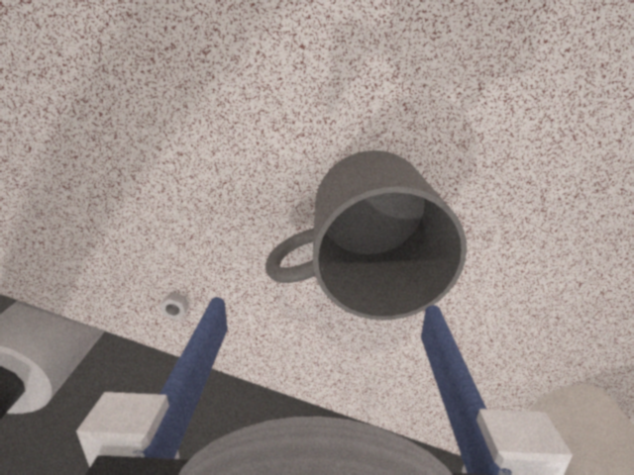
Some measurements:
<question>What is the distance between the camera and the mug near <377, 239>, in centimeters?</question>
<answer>27.7 cm.</answer>
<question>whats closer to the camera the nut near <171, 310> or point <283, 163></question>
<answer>Point <283, 163>.</answer>
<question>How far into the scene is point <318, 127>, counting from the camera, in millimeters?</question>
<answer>244 mm.</answer>
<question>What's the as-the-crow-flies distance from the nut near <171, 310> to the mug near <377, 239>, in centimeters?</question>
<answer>18.6 cm.</answer>
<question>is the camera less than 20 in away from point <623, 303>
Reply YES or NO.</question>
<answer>YES.</answer>
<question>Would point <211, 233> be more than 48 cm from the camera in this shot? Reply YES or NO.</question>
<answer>NO.</answer>
